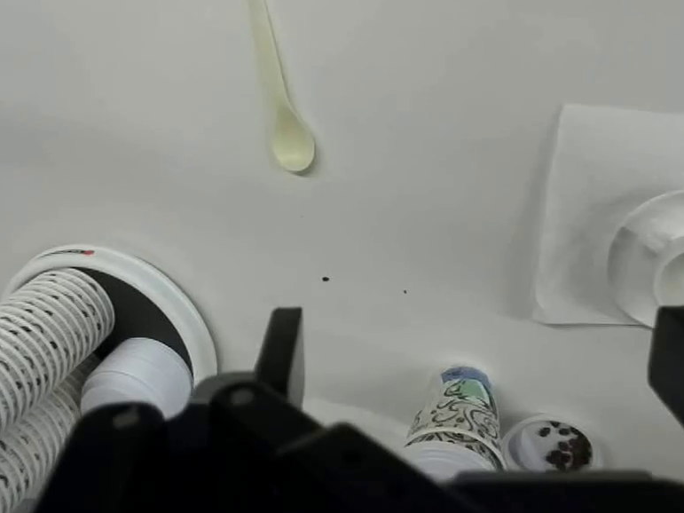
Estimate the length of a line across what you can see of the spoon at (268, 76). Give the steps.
Actual size ≈ 12.7 cm
Edge pixels: (250, 21), (302, 174)
Size in the image = sqrt((302 - 250)^2 + (174 - 21)^2) = 162 px
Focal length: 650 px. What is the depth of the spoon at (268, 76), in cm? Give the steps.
Distance = focal length * actual size / size in the image = 650 * 12.7 / 162 = 51.0 cm
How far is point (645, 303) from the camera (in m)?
0.51
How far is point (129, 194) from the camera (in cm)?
60.1
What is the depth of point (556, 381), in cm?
58.3
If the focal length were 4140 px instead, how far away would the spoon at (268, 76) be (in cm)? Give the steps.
Distance = focal length * actual size / size in the image = 4140 * 12.7 / 162 = 324.6 cm
